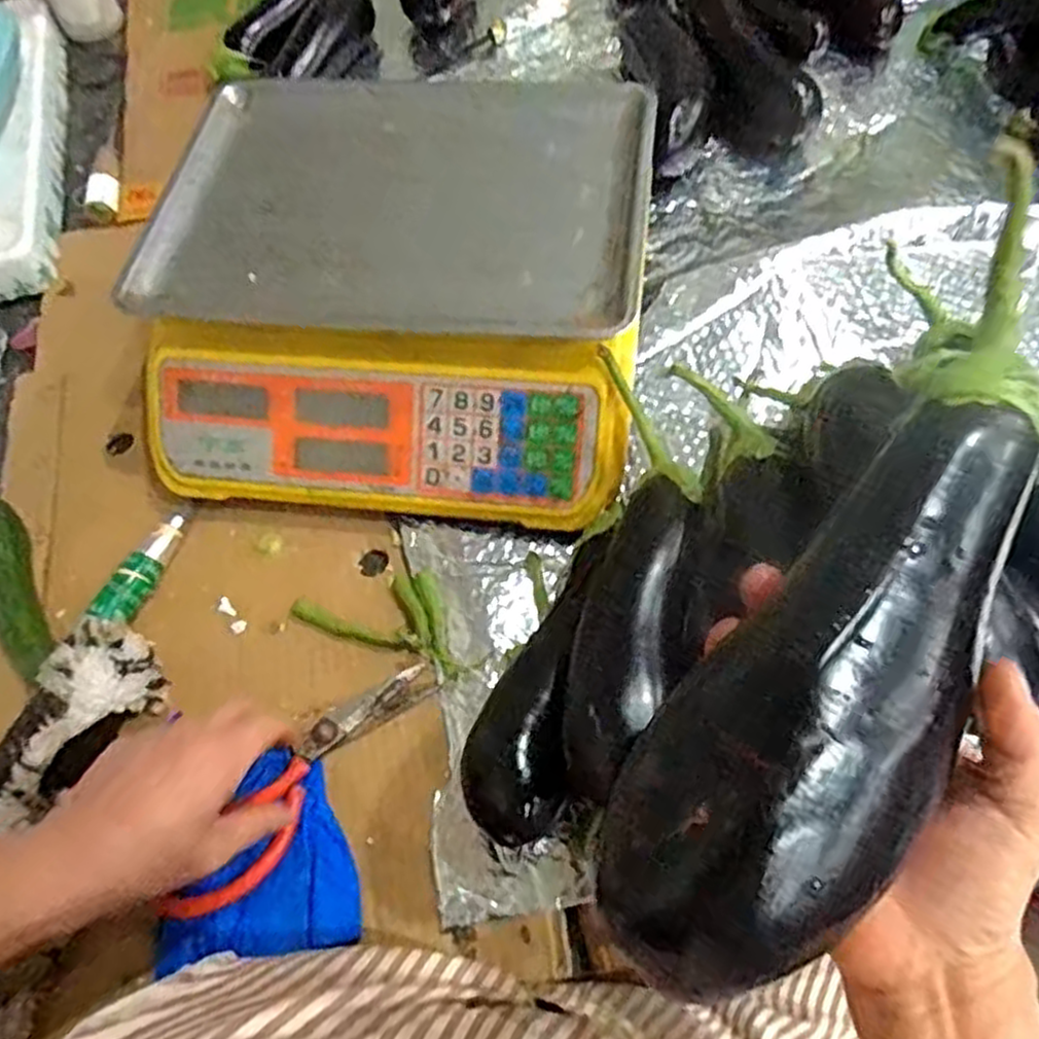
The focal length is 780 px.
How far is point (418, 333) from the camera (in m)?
0.491
